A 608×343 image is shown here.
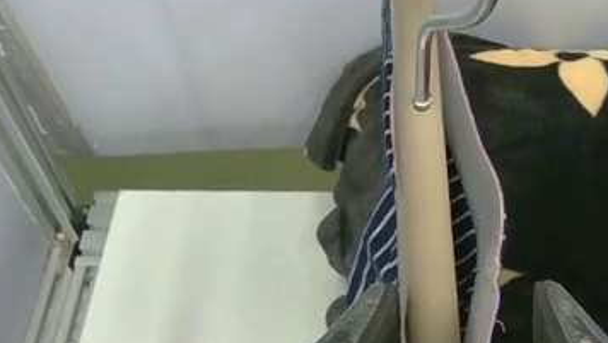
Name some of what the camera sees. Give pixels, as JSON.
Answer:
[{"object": "navy cloth", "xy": [374, 243]}]

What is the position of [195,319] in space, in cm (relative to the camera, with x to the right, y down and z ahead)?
(-9.1, 13.2, 68.5)

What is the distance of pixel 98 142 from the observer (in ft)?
2.67

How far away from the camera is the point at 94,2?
0.66 meters

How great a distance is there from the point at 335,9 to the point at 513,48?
0.16 meters

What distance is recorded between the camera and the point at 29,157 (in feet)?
2.34

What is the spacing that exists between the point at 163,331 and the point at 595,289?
0.38 metres

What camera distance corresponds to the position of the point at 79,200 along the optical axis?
0.79 m

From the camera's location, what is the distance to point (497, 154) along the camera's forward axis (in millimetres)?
526

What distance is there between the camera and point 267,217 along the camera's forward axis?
74.9 cm

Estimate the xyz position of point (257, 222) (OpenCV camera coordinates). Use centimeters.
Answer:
(-4.1, 5.0, 74.6)

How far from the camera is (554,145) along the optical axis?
52.1 centimetres

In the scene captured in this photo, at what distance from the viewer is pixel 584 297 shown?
1.598 ft

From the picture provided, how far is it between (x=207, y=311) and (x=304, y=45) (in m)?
0.25

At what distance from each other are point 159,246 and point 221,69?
17.6cm

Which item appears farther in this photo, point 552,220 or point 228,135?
point 228,135

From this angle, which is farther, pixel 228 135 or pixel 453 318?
pixel 228 135
